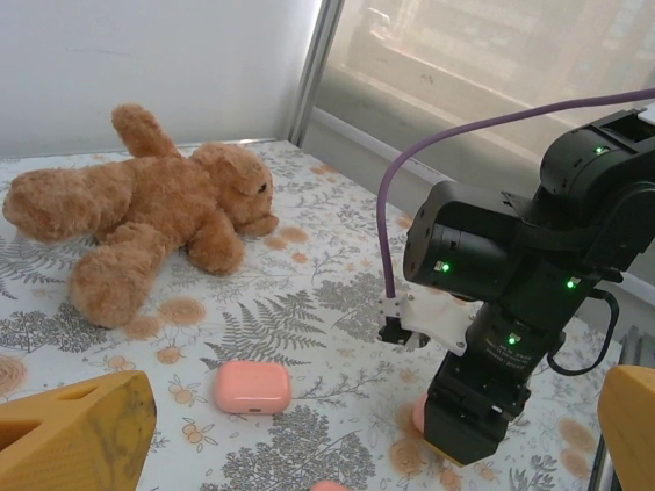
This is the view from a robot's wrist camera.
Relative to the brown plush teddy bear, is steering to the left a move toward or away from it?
toward
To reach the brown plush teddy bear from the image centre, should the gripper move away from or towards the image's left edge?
towards
